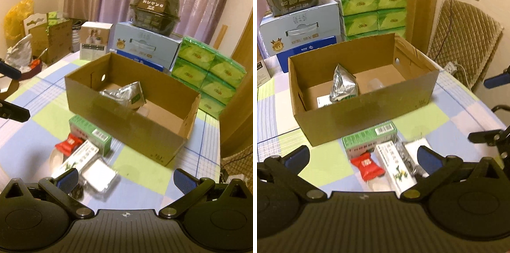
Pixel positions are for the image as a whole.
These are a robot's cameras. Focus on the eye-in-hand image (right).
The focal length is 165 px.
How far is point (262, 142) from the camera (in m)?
0.381
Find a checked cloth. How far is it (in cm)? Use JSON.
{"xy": [261, 121], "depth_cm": 42.8}
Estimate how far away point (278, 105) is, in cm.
47.0
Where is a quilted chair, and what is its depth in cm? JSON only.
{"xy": [462, 39], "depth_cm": 78.3}
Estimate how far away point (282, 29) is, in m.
0.449
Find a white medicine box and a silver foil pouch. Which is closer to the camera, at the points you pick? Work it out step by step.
White medicine box: pixel (394, 167), depth ≈ 31.0 cm
Silver foil pouch: pixel (343, 86), depth ≈ 42.5 cm
Compare the depths: 31.0 < 42.5
Closer to the camera: white medicine box
